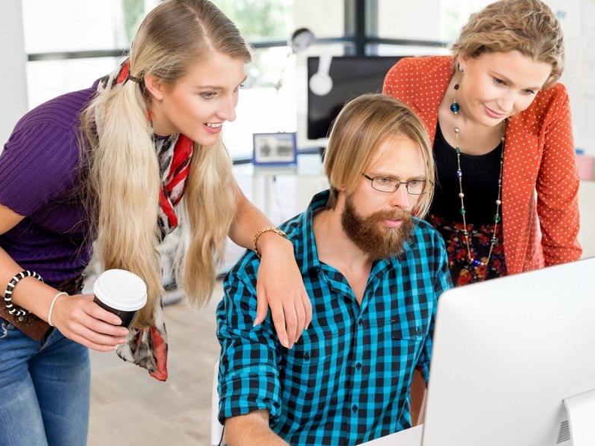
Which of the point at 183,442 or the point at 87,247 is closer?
the point at 87,247

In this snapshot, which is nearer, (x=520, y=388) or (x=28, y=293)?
(x=520, y=388)

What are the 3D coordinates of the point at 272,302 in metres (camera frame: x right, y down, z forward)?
(-0.04, 0.13, 1.25)

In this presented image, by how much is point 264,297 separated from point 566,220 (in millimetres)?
870

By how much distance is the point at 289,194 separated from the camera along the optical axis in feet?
18.9

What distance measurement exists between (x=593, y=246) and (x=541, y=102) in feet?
6.30

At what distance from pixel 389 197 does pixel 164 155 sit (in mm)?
452

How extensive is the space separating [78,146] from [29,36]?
10.0 ft

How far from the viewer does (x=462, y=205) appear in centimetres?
183

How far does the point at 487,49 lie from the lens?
5.20 feet

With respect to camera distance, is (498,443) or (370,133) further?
(370,133)

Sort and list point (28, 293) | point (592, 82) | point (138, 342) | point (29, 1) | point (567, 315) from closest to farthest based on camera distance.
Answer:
point (567, 315) → point (28, 293) → point (138, 342) → point (592, 82) → point (29, 1)

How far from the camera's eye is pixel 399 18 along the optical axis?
5223 millimetres

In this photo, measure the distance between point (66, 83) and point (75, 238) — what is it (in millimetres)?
3055

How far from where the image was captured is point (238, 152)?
4962 millimetres

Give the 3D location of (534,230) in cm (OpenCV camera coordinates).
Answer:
(60, 2, 187)

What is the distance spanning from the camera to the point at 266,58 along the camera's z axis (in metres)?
4.91

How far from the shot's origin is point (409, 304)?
5.04ft

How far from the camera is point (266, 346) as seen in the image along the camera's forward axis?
1364mm

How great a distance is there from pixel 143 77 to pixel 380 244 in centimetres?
55

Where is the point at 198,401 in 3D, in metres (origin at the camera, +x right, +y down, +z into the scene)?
(-0.40, 0.73, 3.04)

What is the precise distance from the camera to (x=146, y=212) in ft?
4.51

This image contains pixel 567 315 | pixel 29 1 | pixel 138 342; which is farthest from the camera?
pixel 29 1
